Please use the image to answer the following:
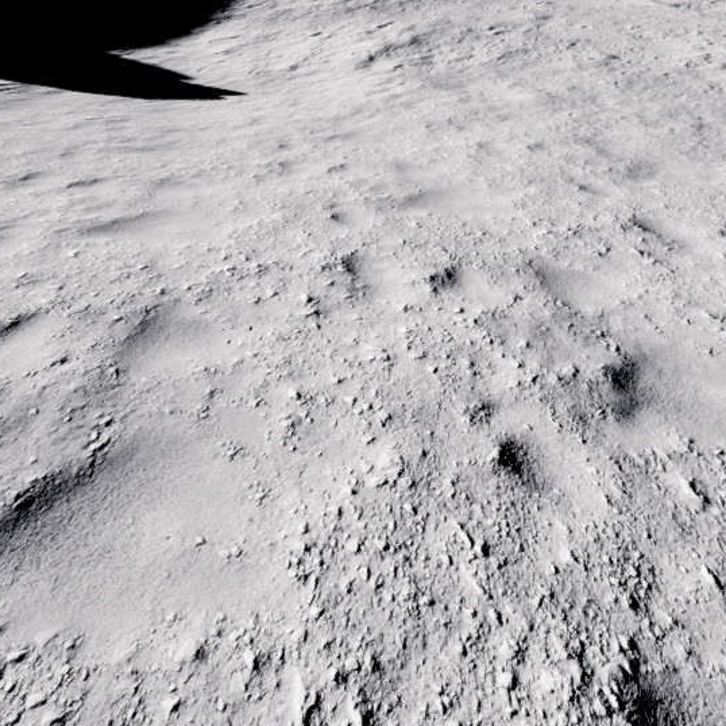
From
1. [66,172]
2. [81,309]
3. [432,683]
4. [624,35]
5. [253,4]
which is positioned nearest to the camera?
[432,683]

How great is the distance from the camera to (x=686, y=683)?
2.03m

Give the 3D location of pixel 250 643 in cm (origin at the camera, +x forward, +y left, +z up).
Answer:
(202, 51, -125)

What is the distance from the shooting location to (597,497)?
271 centimetres

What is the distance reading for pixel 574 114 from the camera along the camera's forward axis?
10.4m

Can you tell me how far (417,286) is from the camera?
4501 mm

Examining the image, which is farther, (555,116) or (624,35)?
(624,35)

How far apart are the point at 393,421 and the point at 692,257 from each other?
181 inches

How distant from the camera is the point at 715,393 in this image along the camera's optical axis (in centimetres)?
352

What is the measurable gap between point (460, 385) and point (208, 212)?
4467 mm

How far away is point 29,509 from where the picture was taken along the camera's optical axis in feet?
7.77

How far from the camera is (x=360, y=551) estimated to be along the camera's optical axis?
2.37 meters

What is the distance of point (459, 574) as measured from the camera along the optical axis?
7.56 feet

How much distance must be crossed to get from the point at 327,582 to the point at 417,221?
15.7 ft

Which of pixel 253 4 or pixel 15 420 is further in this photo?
pixel 253 4

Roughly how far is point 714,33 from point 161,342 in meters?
24.7

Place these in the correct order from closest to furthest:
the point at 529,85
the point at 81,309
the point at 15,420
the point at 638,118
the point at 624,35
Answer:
the point at 15,420
the point at 81,309
the point at 638,118
the point at 529,85
the point at 624,35

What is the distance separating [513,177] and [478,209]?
63.9 inches

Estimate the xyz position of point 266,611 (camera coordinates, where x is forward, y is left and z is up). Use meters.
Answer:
(2.12, 0.46, -1.18)

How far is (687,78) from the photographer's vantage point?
12393 millimetres

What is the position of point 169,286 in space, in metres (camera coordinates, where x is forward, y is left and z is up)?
(4.23, 1.94, 0.77)

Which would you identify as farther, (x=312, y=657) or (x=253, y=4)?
(x=253, y=4)

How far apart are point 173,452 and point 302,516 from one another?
37.1 inches
